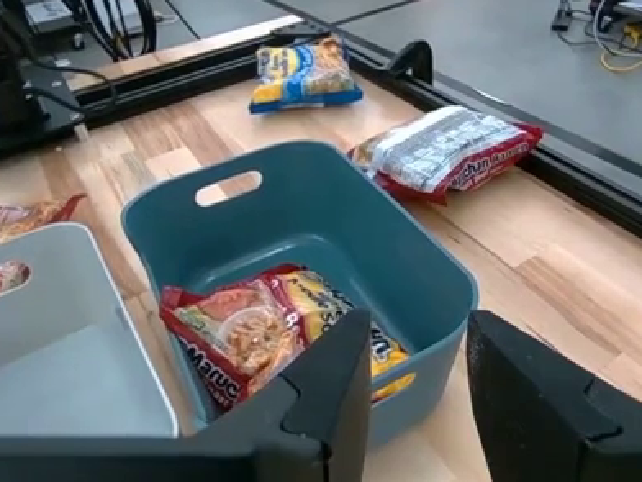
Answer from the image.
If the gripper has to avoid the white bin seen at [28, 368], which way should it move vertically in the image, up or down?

up

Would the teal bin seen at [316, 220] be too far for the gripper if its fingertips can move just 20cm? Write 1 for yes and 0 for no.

1

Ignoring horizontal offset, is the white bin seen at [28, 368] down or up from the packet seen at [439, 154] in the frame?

down

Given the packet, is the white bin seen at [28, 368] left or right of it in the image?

left

